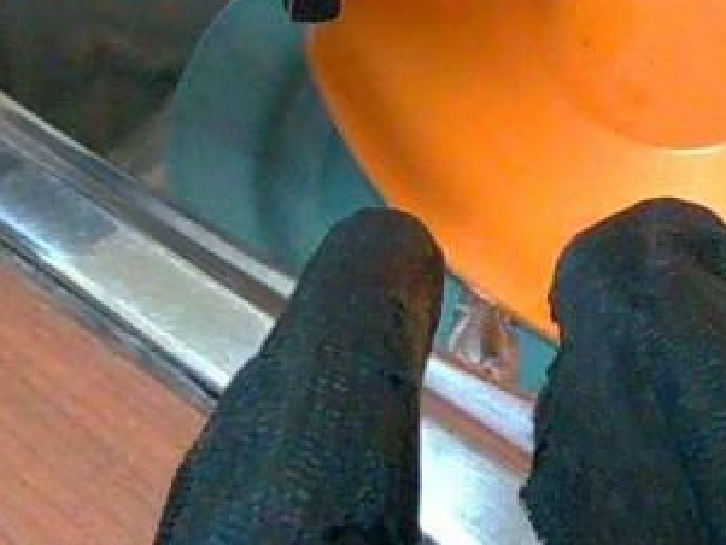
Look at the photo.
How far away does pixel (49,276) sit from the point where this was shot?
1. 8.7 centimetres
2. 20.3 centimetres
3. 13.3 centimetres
2
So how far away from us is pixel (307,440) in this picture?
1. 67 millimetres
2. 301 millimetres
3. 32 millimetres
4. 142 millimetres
1
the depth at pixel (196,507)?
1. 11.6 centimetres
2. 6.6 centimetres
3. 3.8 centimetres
2
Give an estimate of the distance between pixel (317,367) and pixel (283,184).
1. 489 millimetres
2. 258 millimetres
2
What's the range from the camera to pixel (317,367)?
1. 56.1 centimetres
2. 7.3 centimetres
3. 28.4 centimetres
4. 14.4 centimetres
2
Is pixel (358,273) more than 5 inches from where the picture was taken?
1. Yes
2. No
2
